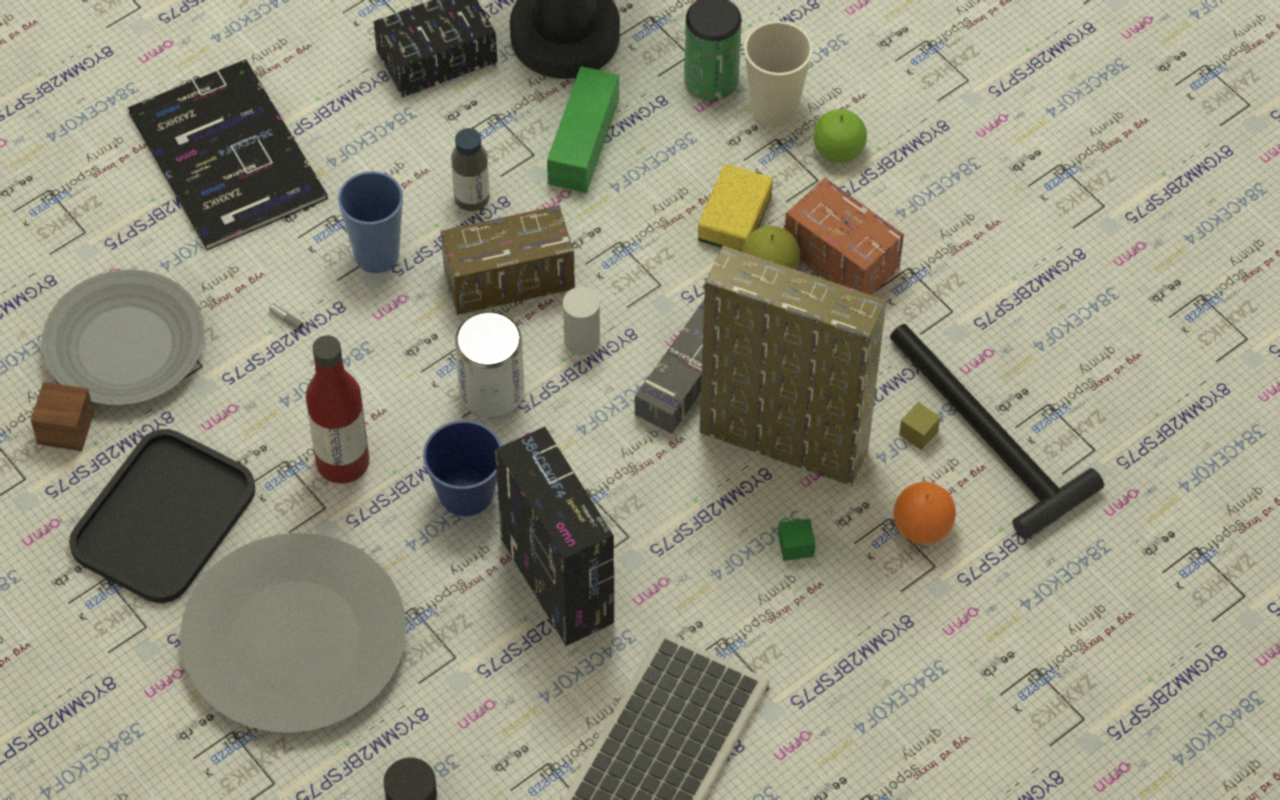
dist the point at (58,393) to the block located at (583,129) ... 0.69m
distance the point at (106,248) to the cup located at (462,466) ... 0.52m
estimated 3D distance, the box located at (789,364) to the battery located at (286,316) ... 0.62m
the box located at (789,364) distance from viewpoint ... 3.45m
